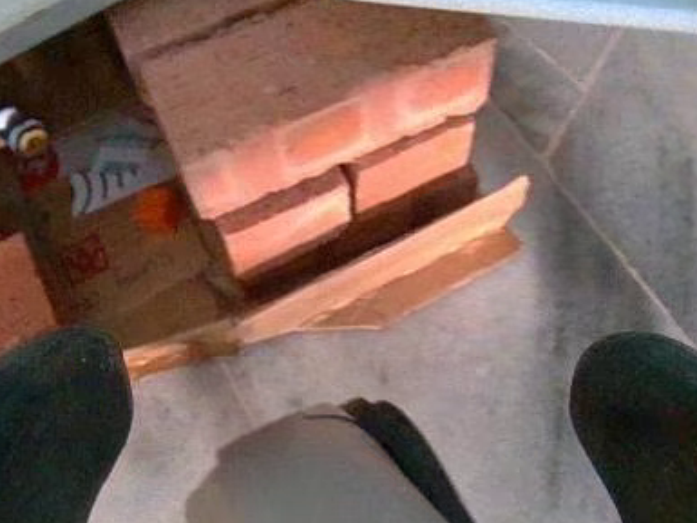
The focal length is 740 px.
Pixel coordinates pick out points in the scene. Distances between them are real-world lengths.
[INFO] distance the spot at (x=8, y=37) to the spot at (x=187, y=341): 221 millimetres
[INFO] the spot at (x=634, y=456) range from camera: 89 millimetres
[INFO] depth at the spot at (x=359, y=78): 438 millimetres
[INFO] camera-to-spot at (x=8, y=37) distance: 420 millimetres
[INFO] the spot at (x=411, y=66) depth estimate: 442 millimetres
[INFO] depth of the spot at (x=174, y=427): 542 millimetres
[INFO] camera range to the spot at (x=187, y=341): 512 millimetres
